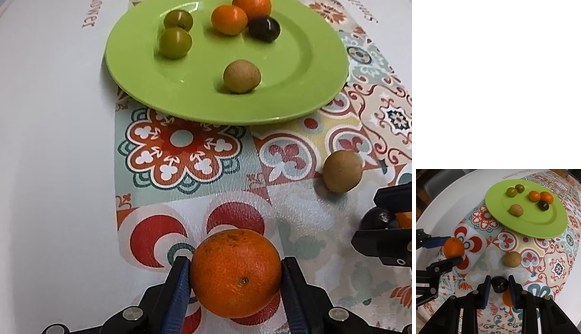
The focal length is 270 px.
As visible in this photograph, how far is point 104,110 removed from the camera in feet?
0.68

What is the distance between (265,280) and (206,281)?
0.03 meters

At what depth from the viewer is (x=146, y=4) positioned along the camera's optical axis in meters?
0.25

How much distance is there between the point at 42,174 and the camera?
18.1cm

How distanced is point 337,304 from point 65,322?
17.5 centimetres

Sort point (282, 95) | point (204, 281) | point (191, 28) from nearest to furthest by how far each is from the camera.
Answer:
point (204, 281)
point (282, 95)
point (191, 28)

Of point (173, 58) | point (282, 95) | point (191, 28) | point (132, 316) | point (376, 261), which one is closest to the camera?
point (132, 316)

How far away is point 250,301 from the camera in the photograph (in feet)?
0.33

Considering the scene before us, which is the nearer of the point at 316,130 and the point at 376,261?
the point at 376,261

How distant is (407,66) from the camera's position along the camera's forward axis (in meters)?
0.25

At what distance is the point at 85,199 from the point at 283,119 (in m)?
0.14

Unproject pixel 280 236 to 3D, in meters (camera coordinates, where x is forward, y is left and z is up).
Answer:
(0.159, -0.046, -0.043)

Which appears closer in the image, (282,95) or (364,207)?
(364,207)

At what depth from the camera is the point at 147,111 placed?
0.20m

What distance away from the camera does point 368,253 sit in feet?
0.43

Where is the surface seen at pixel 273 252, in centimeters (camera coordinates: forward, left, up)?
(11.0, -2.9, -3.7)

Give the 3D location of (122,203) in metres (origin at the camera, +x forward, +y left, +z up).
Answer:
(0.170, 0.055, -0.023)

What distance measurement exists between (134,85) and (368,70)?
0.23 m

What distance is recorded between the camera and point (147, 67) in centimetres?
21.0

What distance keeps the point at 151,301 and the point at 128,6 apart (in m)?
0.33

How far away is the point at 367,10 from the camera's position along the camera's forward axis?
0.31m

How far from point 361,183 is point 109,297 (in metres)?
0.19
